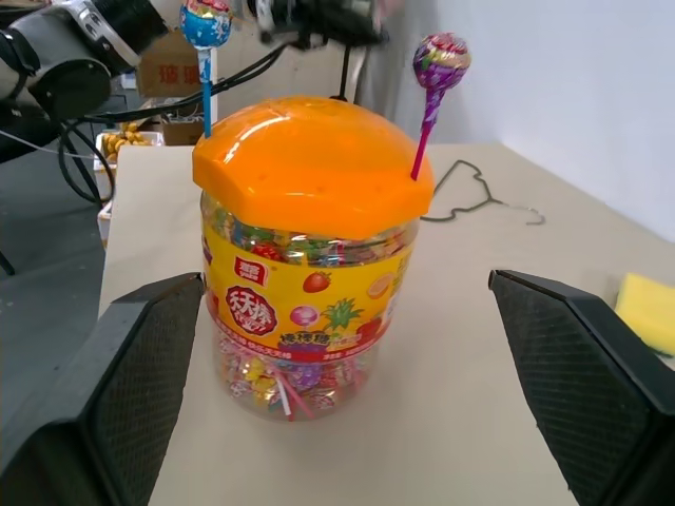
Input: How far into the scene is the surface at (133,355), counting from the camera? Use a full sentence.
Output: Relative to the camera, the surface at (133,355) sits at a depth of 6.5 cm.
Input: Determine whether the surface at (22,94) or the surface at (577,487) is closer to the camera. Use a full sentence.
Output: Comparing how far the surface at (22,94) and the surface at (577,487) are from the camera, the nearer is the surface at (577,487).
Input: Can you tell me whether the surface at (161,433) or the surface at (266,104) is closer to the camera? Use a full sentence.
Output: Comparing how far the surface at (161,433) and the surface at (266,104) are from the camera, the nearer is the surface at (161,433).
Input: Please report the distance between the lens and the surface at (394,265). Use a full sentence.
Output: The camera sees the surface at (394,265) at a depth of 25.1 cm.
